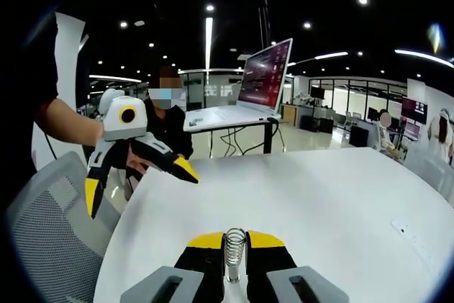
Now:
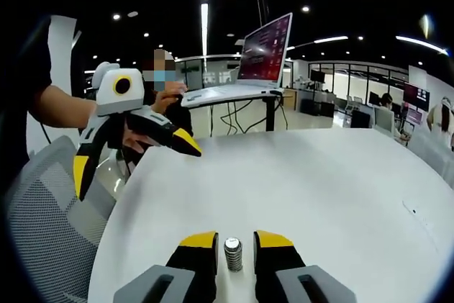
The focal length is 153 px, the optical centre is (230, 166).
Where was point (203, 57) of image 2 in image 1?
[206, 70]
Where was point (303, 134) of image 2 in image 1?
[300, 157]
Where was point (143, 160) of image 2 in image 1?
[145, 179]
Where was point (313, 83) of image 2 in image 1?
[313, 99]
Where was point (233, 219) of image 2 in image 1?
hidden
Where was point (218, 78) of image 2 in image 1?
[219, 91]
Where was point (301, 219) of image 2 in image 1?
[288, 242]
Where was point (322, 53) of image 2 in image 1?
[323, 69]
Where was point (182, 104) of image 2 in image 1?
[184, 129]
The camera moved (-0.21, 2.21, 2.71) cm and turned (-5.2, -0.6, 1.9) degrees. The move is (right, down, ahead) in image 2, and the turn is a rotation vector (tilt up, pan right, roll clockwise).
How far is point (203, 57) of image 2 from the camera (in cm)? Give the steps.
Match in image 1: (206, 70)
Lens distortion: too large to triangulate
Depth ≈ 459.5 cm
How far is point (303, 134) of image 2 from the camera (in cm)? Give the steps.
Match in image 1: (300, 157)
Lens distortion: too large to triangulate
Depth ≈ 48.5 cm
